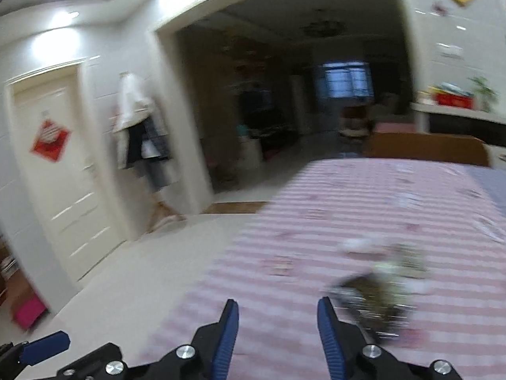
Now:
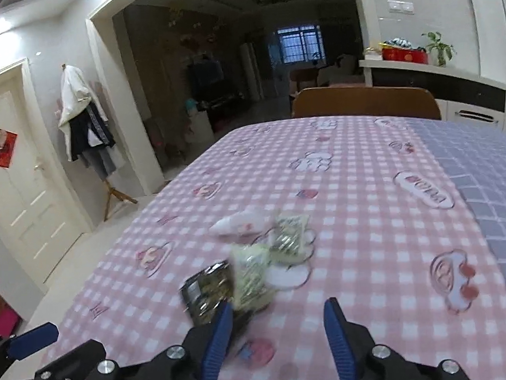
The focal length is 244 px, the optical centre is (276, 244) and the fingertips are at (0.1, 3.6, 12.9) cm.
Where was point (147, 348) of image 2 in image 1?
[303, 341]
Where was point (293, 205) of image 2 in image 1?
[400, 235]
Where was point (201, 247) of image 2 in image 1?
[333, 261]
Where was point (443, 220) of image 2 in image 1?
out of view
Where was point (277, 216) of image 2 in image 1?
[393, 242]
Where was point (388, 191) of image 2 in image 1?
[467, 229]
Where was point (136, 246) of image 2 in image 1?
[261, 255]
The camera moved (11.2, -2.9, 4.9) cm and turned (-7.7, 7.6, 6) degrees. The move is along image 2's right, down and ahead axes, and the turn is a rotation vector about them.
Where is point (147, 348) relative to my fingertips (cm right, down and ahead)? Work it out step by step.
In image 1: (303, 341)
Lens distortion: too large to triangulate
Estimated depth ≈ 16.9 cm
Right of the camera ≈ -10.8 cm
Down from the camera ≈ 8.6 cm
From the fingertips = (right, down, depth) − fingertips = (-10.8, 8.6, 16.9) − (0.1, 3.6, 12.9) = (-10.9, 5.0, 4.0) cm
Between the fingers? no
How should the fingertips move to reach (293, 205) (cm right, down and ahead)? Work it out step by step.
In image 1: (400, 235)
Lens distortion: too large to triangulate
Estimated depth ≈ 28.4 cm
Right of the camera = (x − centre x) × depth / focal length = (293 − 276) × 28.4 / 244 = 2.0 cm
Down from the camera = (y − centre y) × depth / focal length = (205 − 244) × 28.4 / 244 = -4.5 cm
From the fingertips = (right, down, depth) − fingertips = (2.0, -4.5, 28.4) − (0.1, 3.6, 12.9) = (1.9, -8.1, 15.5) cm
Between the fingers? no
